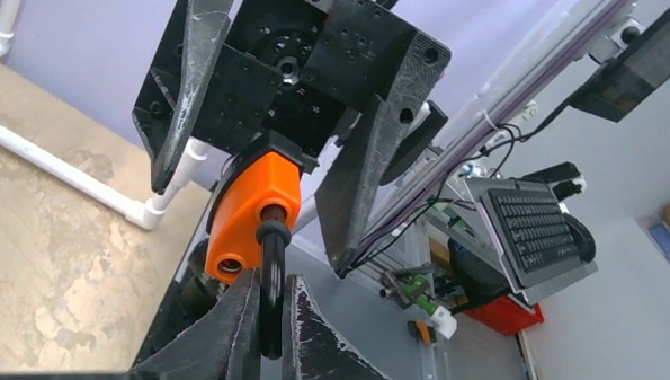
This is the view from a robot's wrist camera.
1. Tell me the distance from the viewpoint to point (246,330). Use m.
0.097
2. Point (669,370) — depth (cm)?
237.8
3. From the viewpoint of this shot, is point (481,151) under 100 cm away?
yes
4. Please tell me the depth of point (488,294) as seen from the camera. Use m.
1.958
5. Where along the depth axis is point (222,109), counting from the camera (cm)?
24.2
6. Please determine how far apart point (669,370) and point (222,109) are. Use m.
2.841
